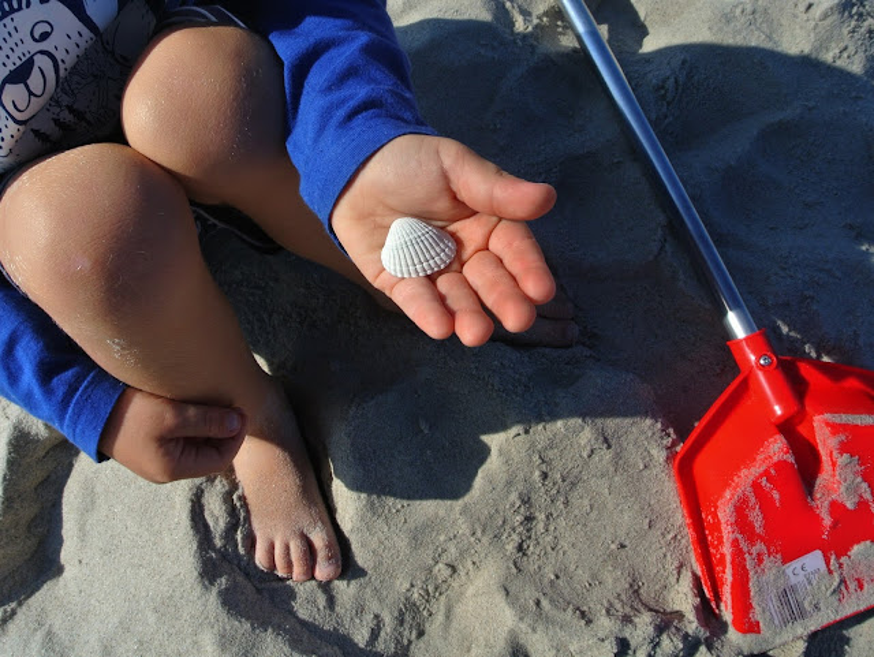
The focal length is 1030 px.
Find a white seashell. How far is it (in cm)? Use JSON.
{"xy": [415, 249], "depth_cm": 55.4}
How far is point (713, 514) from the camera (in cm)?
58.8
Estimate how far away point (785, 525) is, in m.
0.58
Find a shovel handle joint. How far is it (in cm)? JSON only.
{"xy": [765, 376], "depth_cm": 59.6}
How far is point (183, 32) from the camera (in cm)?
58.5
